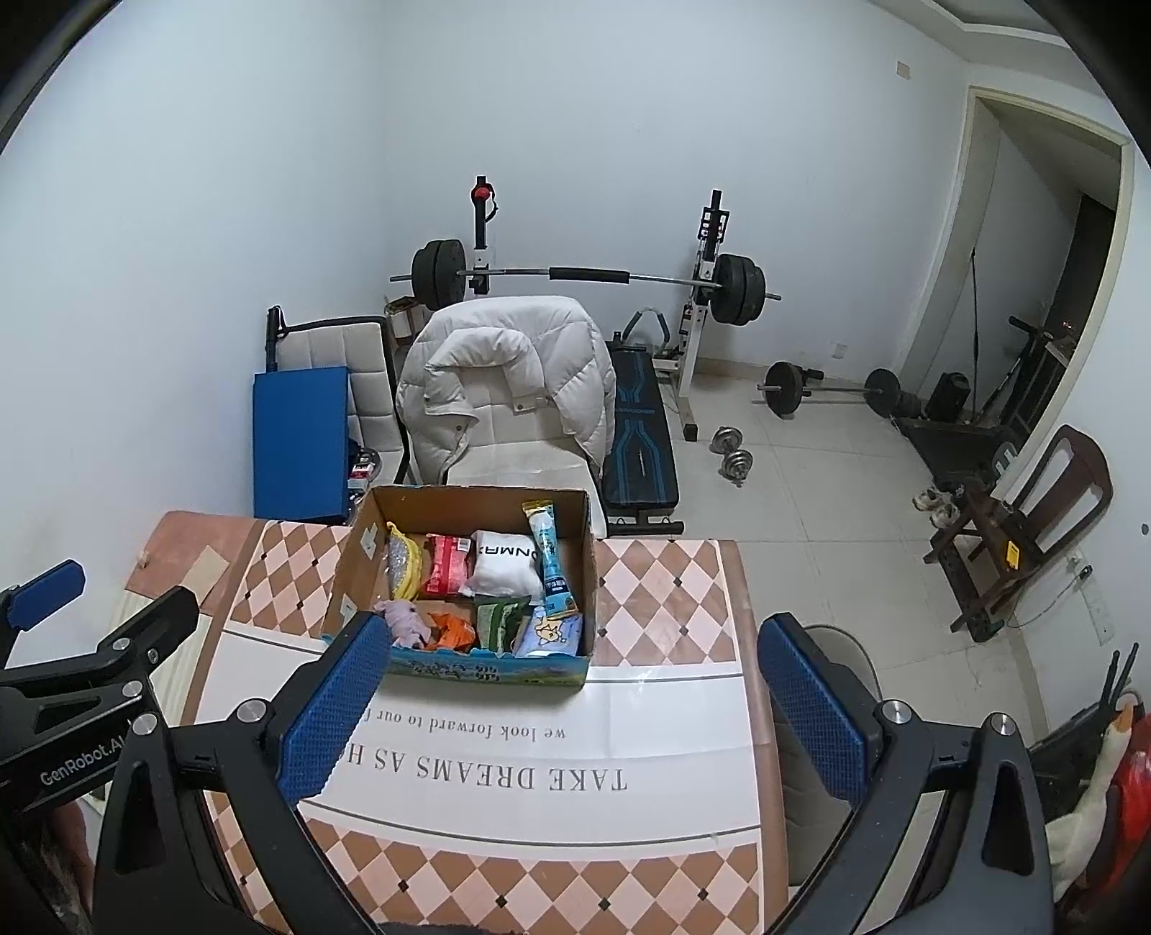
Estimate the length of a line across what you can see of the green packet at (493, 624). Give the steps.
Real span ~ 5.6 cm
Edges: (475, 624), (519, 624)
Span in the image = 519 - 475 = 44 px
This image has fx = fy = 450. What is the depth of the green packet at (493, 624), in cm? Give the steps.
Depth = focal length * real span / span in the image = 450 * 5.6 / 44 = 57.3 cm
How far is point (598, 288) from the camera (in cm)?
196.7
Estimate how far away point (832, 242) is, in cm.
172.9
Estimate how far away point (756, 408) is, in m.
2.188
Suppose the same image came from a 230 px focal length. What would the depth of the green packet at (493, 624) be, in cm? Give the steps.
Depth = focal length * real span / span in the image = 230 * 5.6 / 44 = 29.3 cm
